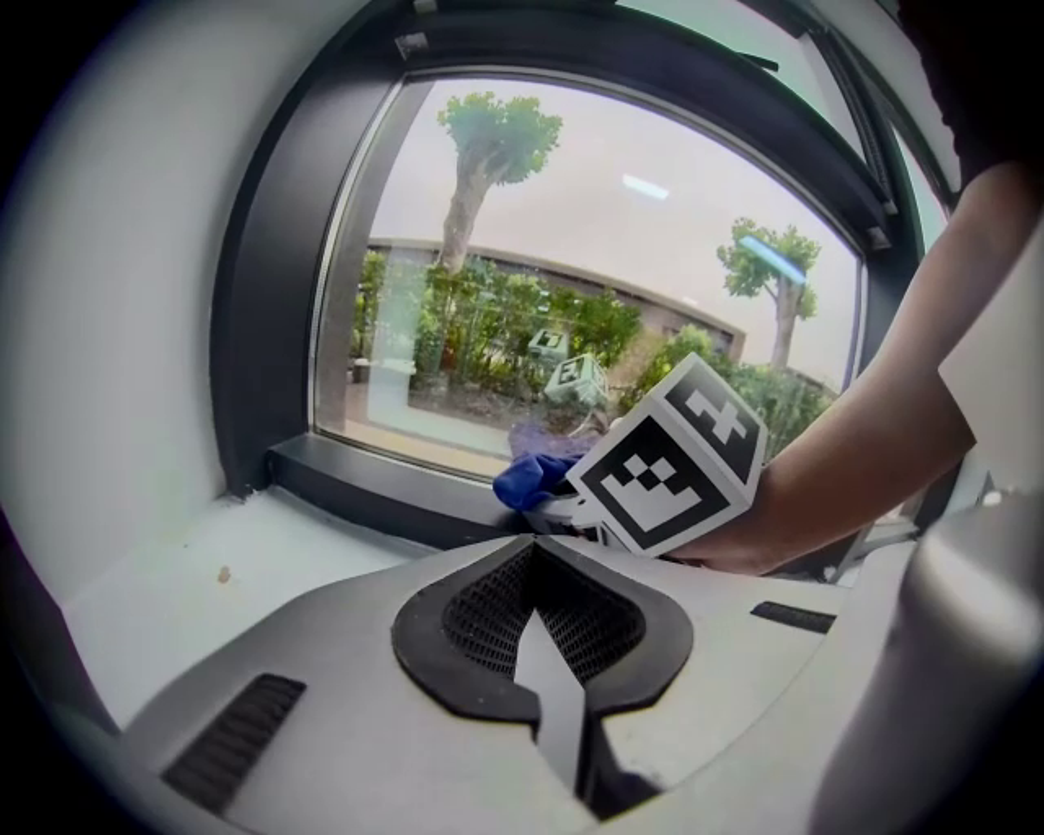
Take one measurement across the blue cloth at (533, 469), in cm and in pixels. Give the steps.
Actual size ≈ 4.3 cm
Endpoints: (521, 456), (551, 489)
Size in pixels = √((551 − 521)² + (489 − 456)²) = 45 px
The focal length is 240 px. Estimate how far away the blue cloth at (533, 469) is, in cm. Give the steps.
Distance from the camera = focal length × actual size / size in pixels = 240 × 4.3 / 45 = 22.9 cm
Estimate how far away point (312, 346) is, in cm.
25.8
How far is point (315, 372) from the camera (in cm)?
27.4
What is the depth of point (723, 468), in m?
0.081
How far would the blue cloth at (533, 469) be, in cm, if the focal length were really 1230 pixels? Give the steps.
Distance from the camera = focal length × actual size / size in pixels = 1230 × 4.3 / 45 = 117.5 cm
